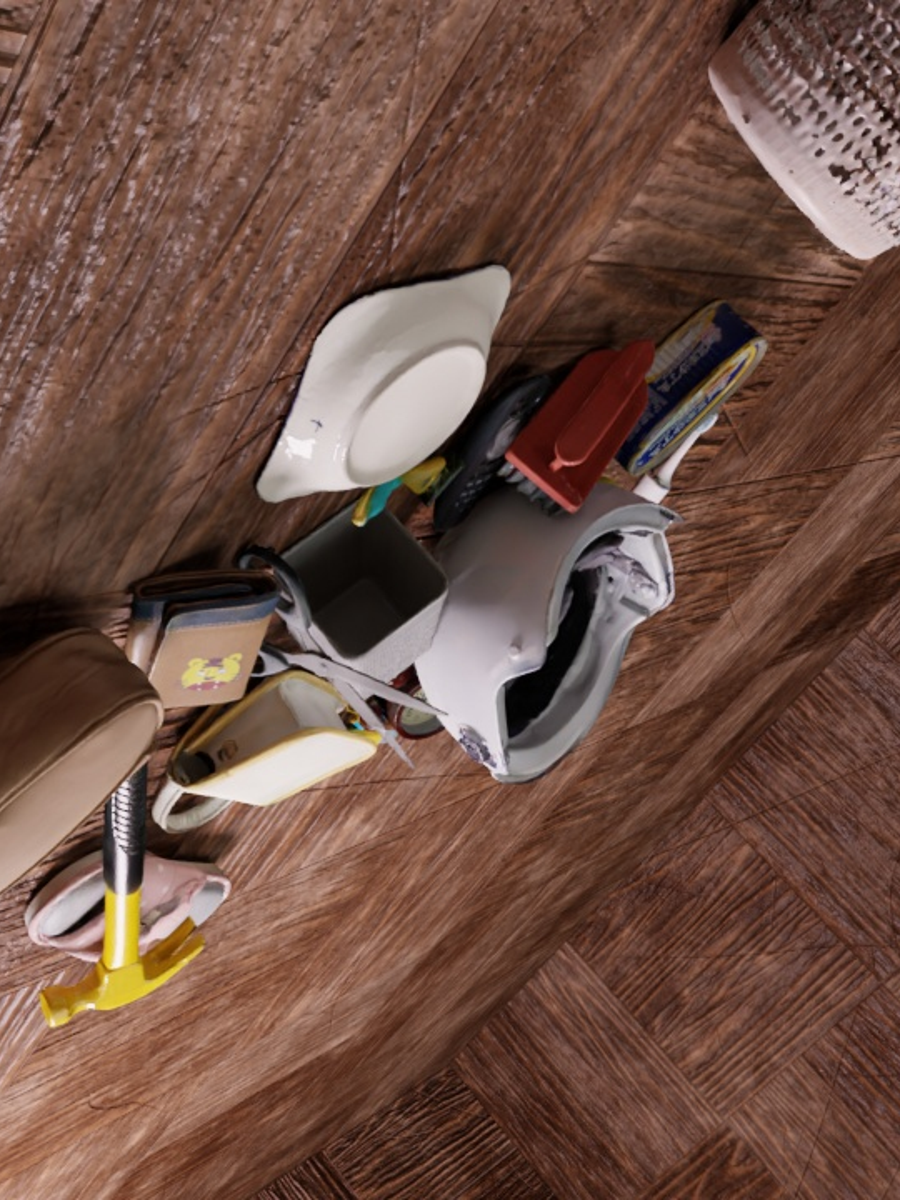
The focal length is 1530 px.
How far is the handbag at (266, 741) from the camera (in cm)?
116.4
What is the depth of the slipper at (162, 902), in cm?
125.3
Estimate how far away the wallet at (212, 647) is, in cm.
94.9
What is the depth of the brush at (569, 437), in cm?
106.2
